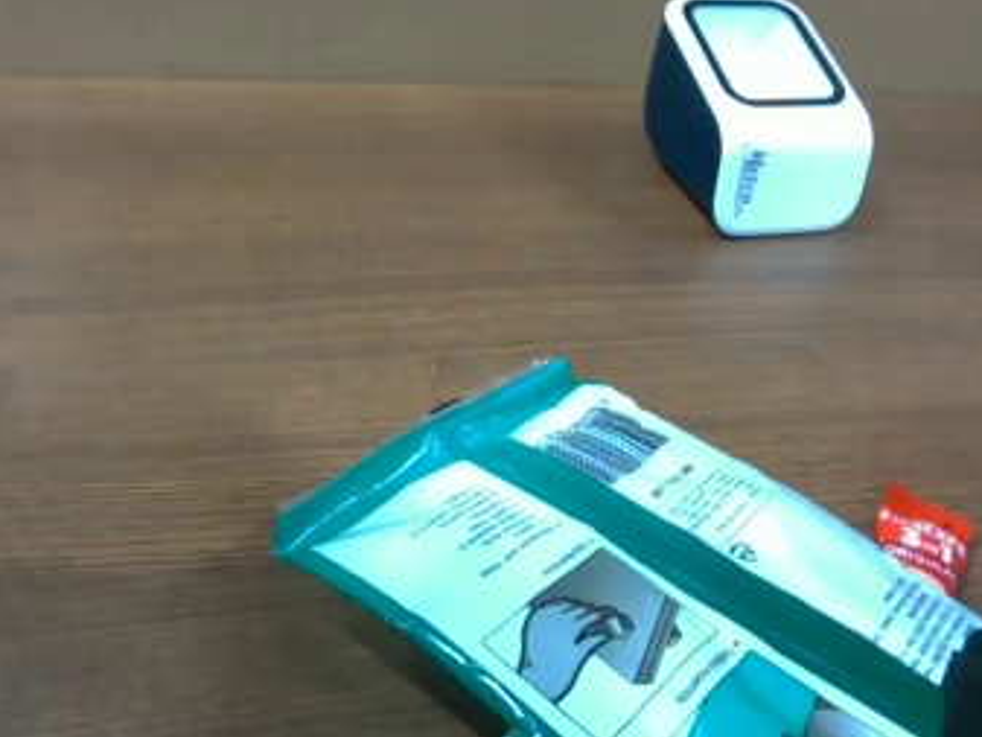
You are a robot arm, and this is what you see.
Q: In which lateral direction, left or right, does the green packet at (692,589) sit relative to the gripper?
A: right
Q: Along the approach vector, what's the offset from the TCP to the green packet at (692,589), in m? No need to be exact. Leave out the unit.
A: 0.13
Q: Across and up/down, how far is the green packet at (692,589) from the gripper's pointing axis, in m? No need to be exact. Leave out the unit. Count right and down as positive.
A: 0.06, 0.10
